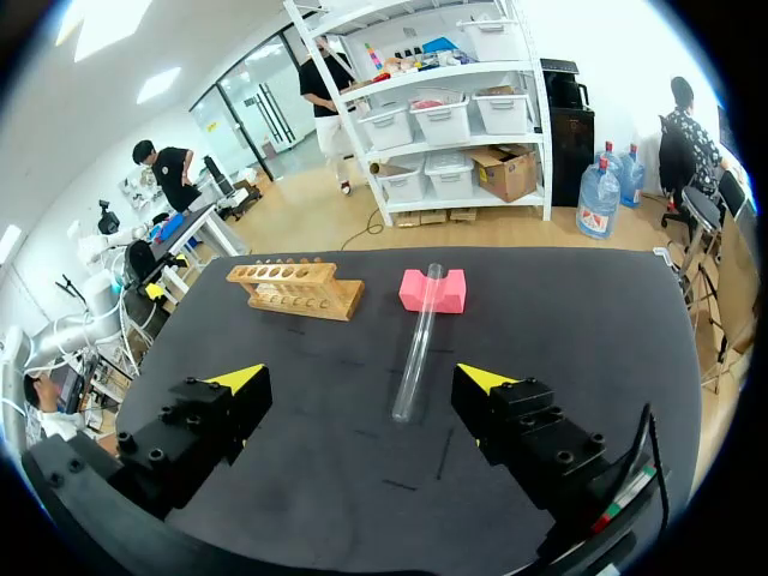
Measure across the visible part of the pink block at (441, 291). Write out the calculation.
True span ≈ 8.4 cm
Edge pixels: (400, 291), (466, 291)
Span in the image = 466 - 400 = 66 px
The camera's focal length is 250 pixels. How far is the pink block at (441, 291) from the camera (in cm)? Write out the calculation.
Distance = focal length × true span / span in the image = 250 × 8.4 / 66 = 31.8 cm
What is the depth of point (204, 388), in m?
0.068
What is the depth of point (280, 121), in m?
3.660
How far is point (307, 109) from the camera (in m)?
3.135
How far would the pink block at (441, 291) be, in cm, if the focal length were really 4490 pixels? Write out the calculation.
Distance = focal length × true span / span in the image = 4490 × 8.4 / 66 = 571.5 cm
